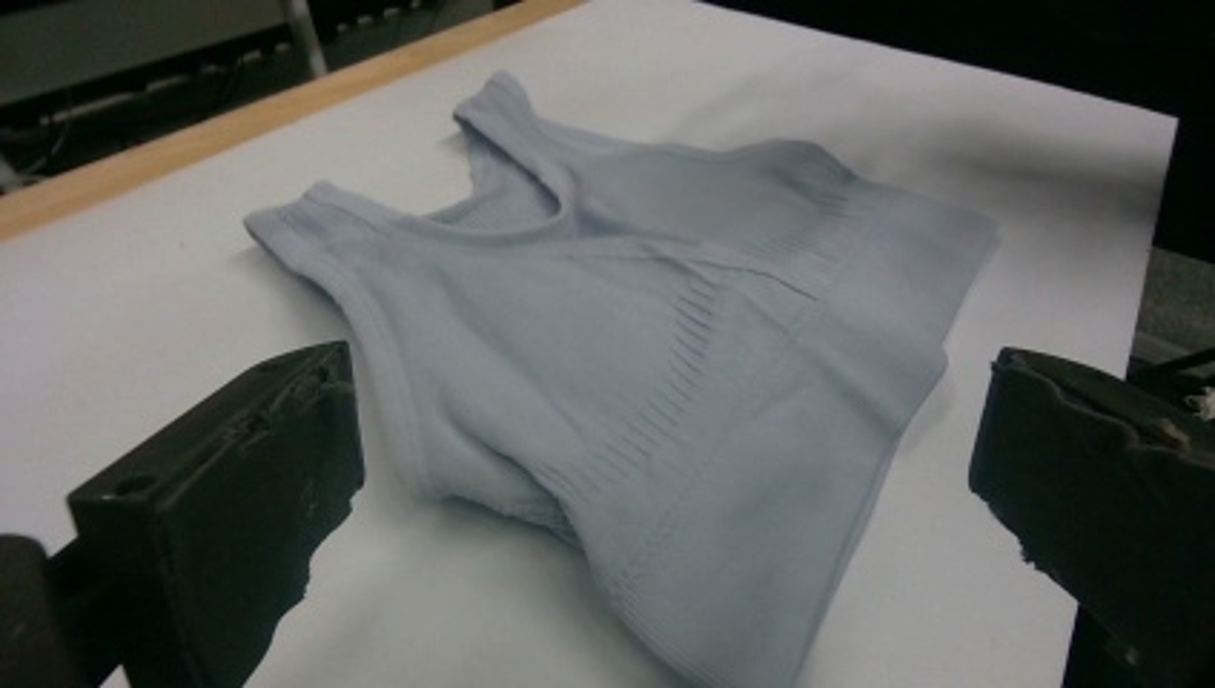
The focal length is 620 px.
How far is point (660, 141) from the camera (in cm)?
42.0
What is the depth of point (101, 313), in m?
0.301
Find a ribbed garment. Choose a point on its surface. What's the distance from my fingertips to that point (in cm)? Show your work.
Where the fingertips would meet: at (660, 385), depth ≈ 11.4 cm
Ribbed garment: at (651, 328), depth ≈ 24.4 cm
Forward = object depth − fingertip depth = 24.4 − 11.4 = 13.0 cm
Right of the fingertips ≈ 0.8 cm
Down from the fingertips ≈ -1.4 cm
Straight-line distance = √(forward² + right² + down²) = √(13.0² + 0.8² + (-1.4)²) = 13.1 cm
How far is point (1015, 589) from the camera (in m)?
0.207
